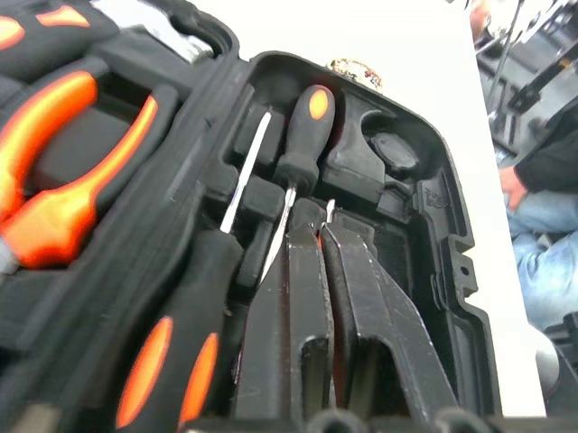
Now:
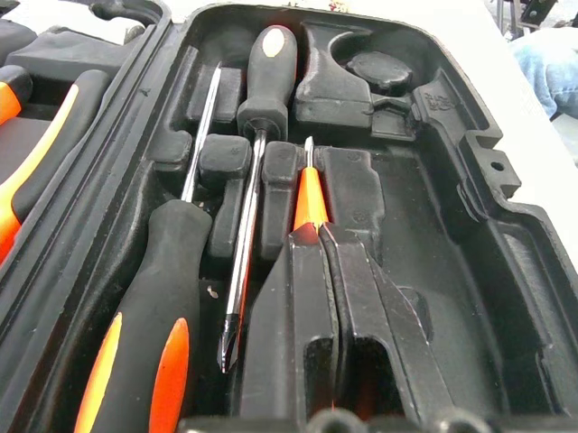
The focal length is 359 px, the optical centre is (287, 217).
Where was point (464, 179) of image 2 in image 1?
[438, 272]
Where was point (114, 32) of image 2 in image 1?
[187, 51]
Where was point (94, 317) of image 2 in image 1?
[144, 314]
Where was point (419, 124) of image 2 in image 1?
[415, 213]
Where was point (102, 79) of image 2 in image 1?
[173, 97]
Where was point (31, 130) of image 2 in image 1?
[106, 126]
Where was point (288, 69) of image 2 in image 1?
[325, 133]
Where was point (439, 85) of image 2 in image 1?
[437, 183]
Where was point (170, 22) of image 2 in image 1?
[237, 56]
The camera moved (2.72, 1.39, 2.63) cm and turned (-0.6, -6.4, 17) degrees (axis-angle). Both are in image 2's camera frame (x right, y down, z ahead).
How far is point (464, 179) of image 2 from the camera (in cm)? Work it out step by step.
Match in image 1: (438, 272)
Lens distortion: small
Corrected for the turn = (438, 272) rotated by (0.6, 6.4, -17) degrees = (497, 216)
Parallax in y = 216 − 179 = 37 px
Pixels from centre = 216 − 217 = -1 px
Depth = (focal length × move down − pixels from centre × move ahead) / parallax = (359 × 1.39 − (-1) × 2.63) / 37 = (499.01 − (-2.63)) / 37 = 501.64 / 37 = 13.6 cm
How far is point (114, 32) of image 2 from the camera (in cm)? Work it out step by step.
Match in image 1: (187, 51)
Lens distortion: small
Corrected for the turn = (187, 51) rotated by (0.6, 6.4, -17) degrees = (185, 82)
Parallax in x = 185 − 114 = 71 px
Pixels from centre = 185 − 287 = -102 px
Depth = (focal length × move right − pixels from centre × move ahead) / parallax = (359 × 2.72 − (-102) × 2.63) / 71 = (976.48 − (-268.26)) / 71 = 1244.74 / 71 = 17.5 cm
